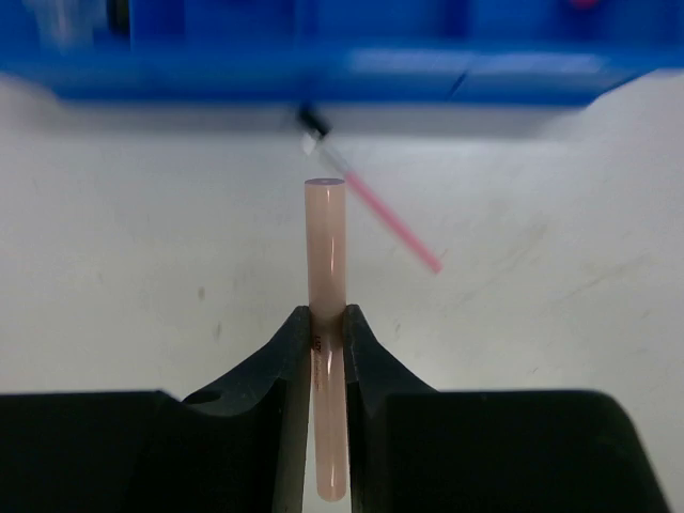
Depth check: is the peach pencil @ 326,258 in front of the blue tray @ 322,75 from the camera's point of view? Reply YES or NO.
=> YES
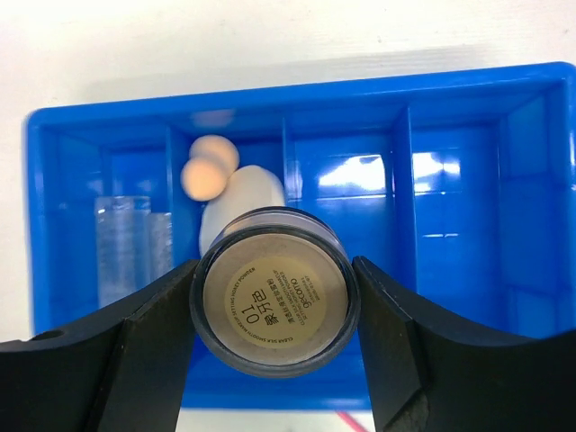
Depth check: is the puff @ 245,191 in front of the round beige compact @ 272,292 from the camera's point of view? Reply YES or NO.
=> NO
